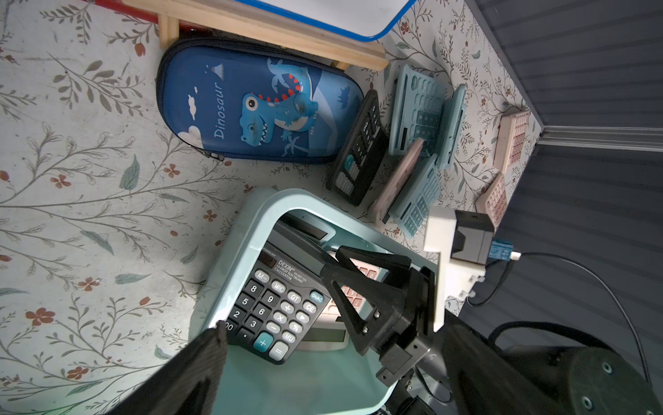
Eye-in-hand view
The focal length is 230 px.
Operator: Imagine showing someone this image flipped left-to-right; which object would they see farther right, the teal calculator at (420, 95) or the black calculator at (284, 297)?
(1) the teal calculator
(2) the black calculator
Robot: (2)
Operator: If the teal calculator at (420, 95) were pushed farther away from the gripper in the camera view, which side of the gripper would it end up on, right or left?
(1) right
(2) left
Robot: (1)
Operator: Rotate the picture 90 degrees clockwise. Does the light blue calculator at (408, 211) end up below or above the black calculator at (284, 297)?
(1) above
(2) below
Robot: (2)
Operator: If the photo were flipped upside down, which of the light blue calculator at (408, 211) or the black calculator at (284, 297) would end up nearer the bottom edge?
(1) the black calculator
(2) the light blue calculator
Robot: (2)
